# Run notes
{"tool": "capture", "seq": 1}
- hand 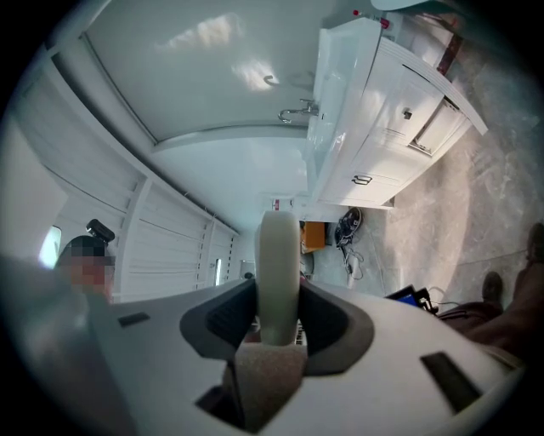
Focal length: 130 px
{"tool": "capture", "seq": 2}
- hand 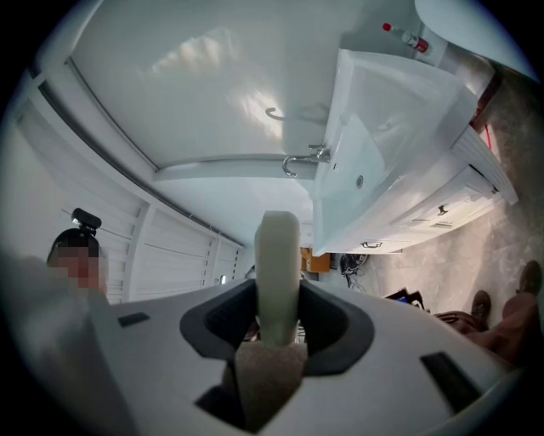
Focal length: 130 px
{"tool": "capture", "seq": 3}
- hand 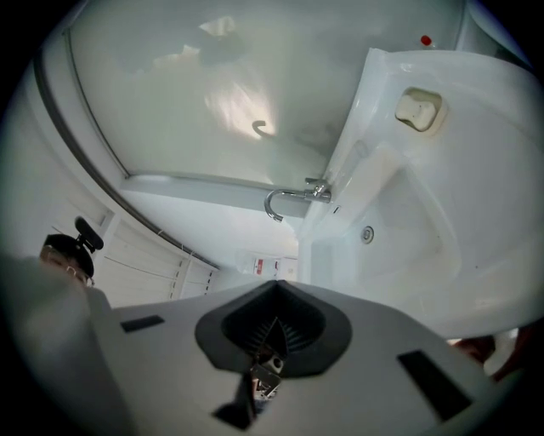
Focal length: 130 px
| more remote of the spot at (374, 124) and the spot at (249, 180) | The spot at (249, 180) |
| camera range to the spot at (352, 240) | 0.5 m |
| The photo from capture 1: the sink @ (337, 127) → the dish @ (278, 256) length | 0.5 m |
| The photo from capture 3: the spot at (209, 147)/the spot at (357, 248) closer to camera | The spot at (357, 248) |
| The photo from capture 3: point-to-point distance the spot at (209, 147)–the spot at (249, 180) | 0.3 m |
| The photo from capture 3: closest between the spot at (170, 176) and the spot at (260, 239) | The spot at (170, 176) |
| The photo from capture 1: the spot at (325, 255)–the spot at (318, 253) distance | 0.5 m |
